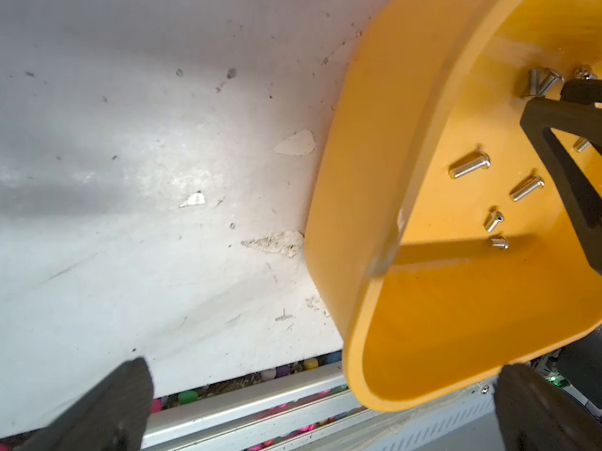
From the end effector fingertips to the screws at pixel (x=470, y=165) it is 15 cm.
